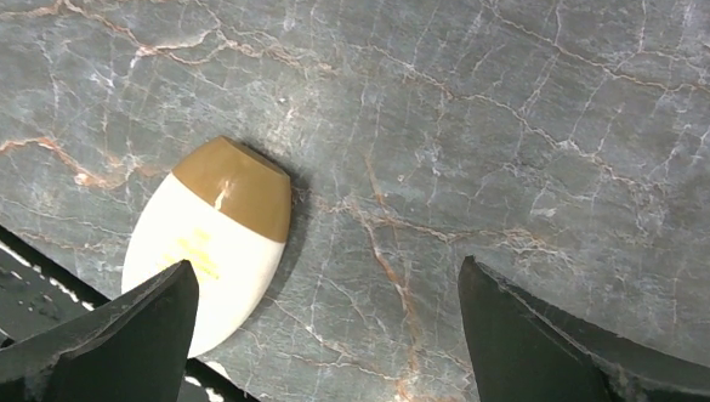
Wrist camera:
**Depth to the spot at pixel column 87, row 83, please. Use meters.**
That's 0.238 meters.

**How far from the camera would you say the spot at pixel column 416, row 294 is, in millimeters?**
I'd estimate 219 millimeters.

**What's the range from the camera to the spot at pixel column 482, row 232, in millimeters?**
214 millimeters from the camera.

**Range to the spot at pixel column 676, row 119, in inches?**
About 7.9 inches from the camera.

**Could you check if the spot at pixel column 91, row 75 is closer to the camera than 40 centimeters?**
yes

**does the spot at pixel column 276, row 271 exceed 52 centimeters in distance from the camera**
no

